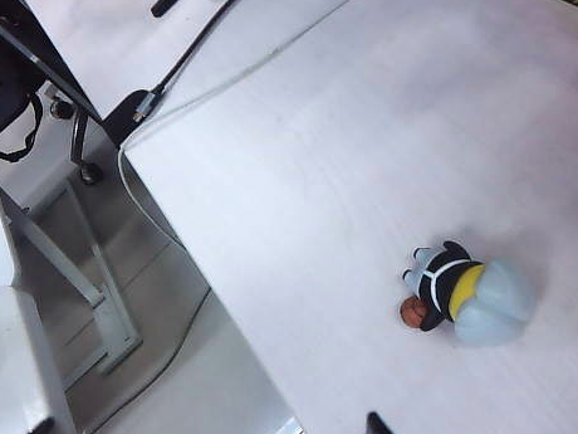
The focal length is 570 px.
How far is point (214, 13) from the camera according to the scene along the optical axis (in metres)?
0.50

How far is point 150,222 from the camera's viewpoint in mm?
1638

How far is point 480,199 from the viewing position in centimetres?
30.8

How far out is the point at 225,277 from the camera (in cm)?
36.8

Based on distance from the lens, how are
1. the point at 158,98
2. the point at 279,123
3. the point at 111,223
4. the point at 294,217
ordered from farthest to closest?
1. the point at 111,223
2. the point at 158,98
3. the point at 279,123
4. the point at 294,217

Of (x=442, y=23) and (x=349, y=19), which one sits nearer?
(x=442, y=23)

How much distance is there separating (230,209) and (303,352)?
11.8 centimetres

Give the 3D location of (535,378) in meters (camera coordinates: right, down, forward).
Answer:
(0.110, 0.071, 0.261)

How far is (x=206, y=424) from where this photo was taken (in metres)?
1.28

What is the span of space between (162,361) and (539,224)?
1.25 metres

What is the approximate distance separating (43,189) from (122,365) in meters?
0.81

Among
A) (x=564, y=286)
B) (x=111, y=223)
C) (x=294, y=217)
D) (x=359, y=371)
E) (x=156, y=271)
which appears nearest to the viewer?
(x=564, y=286)

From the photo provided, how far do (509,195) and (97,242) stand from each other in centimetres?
153.1

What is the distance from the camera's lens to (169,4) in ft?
1.74

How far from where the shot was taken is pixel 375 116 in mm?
365

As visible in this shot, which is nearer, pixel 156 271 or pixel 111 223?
pixel 156 271

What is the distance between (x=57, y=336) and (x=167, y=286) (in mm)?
382

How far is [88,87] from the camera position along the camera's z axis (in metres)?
0.55

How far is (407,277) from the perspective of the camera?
295 millimetres

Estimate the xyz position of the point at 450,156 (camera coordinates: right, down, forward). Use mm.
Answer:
(91, -34, 327)

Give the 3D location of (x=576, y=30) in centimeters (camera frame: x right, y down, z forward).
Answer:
(15.9, -10.4, 32.2)

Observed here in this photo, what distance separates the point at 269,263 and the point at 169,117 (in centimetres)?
17.9

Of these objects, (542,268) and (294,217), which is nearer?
(542,268)
